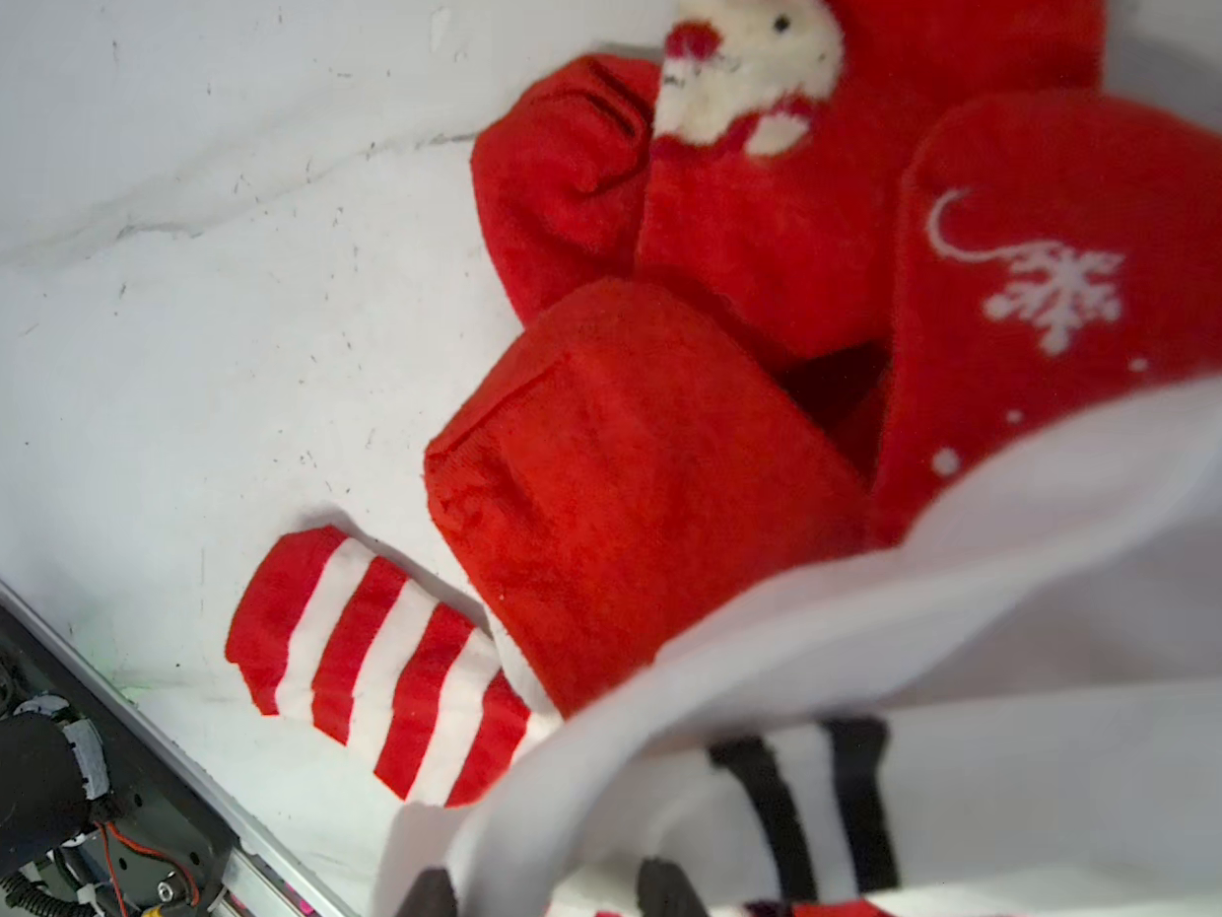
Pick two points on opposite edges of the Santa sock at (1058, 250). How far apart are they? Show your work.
True size ≈ 5.1 cm
Opposite edges: (992, 98), (1122, 395)
Size in the image = sqrt((1122 - 992)^2 + (395 - 98)^2) = 324 px
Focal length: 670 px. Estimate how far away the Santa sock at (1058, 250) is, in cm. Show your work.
Distance from the camera = focal length * true size / size in the image = 670 * 5.1 / 324 = 10.5 cm
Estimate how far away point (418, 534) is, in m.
0.228
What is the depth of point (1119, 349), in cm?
10.6
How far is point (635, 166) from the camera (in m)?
0.165
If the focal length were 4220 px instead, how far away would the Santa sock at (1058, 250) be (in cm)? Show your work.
Distance from the camera = focal length * true size / size in the image = 4220 * 5.1 / 324 = 66.4 cm
